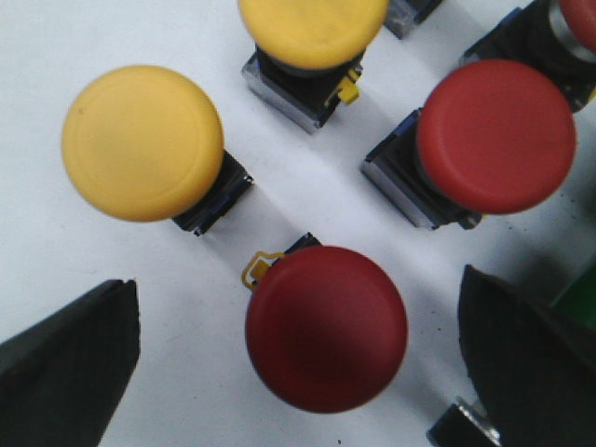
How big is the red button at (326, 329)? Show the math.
Real size ≈ 3.7 cm
Opposite edges: (326, 247), (326, 412)
Size in the image = 412 - 247 = 165 px
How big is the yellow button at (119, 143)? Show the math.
Real size ≈ 3.7 cm
Opposite edges: (62, 143), (223, 143)
Size in the image = 223 - 62 = 161 px
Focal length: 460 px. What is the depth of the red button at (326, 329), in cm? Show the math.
Distance = focal length * real size / size in the image = 460 * 3.7 / 165 = 10.3 cm
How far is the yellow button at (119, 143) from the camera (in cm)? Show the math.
Distance = focal length * real size / size in the image = 460 * 3.7 / 161 = 10.6 cm
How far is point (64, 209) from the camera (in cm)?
18.0
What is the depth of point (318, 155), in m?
0.18
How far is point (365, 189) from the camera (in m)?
0.18
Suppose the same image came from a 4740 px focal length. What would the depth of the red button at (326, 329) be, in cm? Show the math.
Distance = focal length * real size / size in the image = 4740 * 3.7 / 165 = 106.3 cm
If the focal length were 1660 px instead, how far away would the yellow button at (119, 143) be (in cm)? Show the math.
Distance = focal length * real size / size in the image = 1660 * 3.7 / 161 = 38.1 cm
